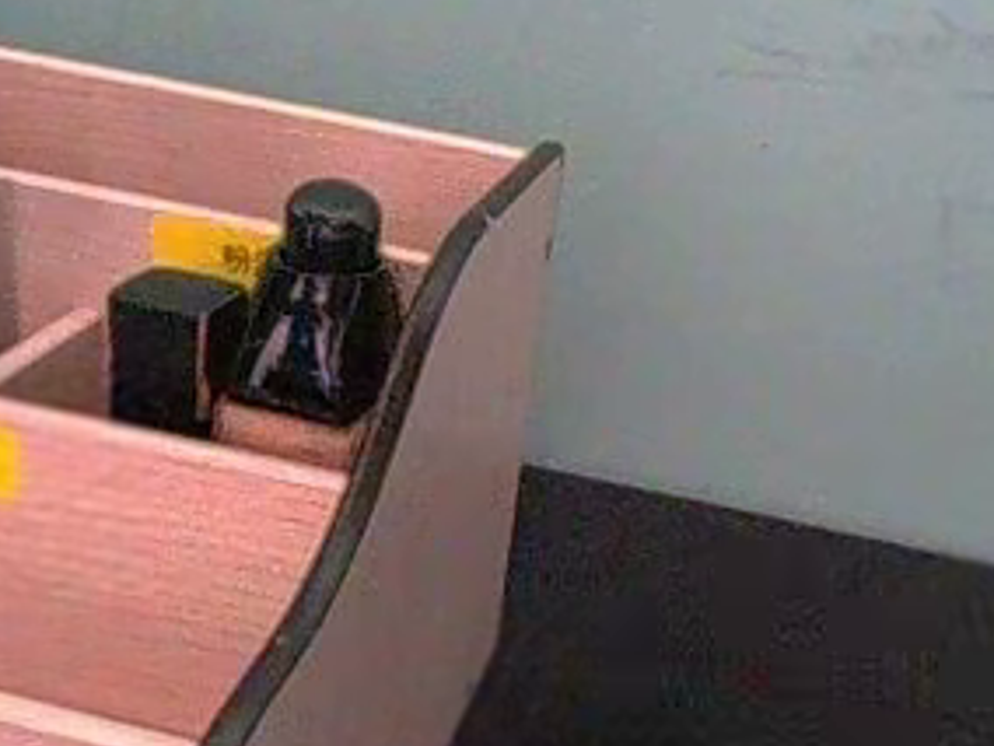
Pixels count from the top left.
### Do you know how wide the black cap near x=334, y=222 is? Report lengths in mm. Format: JSON
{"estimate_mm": 16}

### how far away is the small dark bottle from the camera in this shot
Report lengths in mm. Format: JSON
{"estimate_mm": 240}

